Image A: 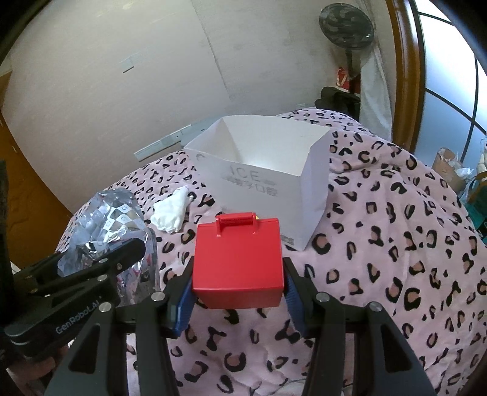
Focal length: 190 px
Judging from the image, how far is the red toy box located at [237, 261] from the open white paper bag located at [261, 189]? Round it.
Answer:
6 in
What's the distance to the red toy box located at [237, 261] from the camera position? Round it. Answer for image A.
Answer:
4 in
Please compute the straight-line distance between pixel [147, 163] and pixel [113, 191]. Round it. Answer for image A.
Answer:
54 in
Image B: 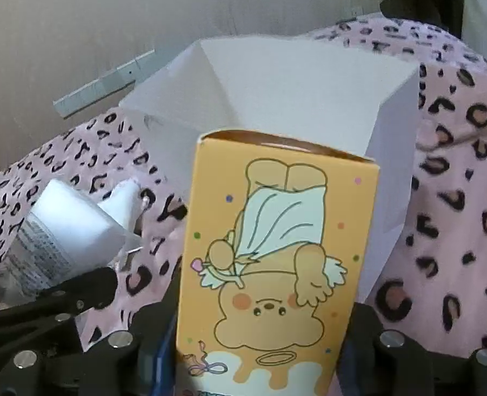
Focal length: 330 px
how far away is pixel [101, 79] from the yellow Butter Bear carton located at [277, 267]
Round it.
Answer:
54 in
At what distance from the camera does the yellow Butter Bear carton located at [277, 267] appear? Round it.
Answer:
3 in
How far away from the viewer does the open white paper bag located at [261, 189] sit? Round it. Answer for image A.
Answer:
9 in
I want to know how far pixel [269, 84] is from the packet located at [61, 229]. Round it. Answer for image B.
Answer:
8 in
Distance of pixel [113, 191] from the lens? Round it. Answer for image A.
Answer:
6 in
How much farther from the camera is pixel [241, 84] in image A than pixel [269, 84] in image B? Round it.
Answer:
31 in
